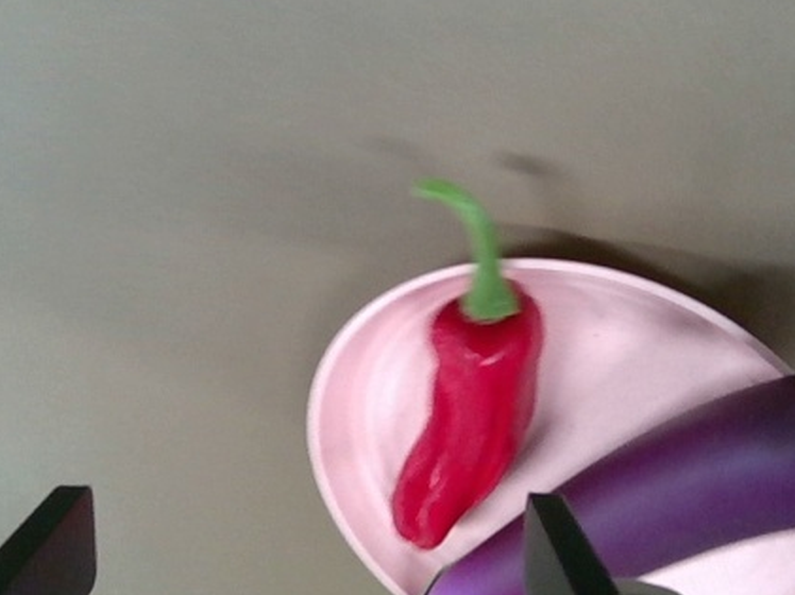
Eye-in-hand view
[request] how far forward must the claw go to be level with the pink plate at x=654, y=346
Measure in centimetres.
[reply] About 8.6 centimetres.
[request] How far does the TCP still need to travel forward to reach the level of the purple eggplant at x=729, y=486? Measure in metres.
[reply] About 0.035 metres.
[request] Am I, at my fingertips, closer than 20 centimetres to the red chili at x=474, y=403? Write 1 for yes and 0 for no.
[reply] 1
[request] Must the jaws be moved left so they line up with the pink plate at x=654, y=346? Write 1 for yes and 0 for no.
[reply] 0
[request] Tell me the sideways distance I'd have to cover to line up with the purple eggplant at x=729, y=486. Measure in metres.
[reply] 0.113 metres right.
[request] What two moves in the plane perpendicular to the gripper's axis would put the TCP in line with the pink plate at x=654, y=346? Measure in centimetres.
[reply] 11.1 centimetres right, then 2.5 centimetres up.
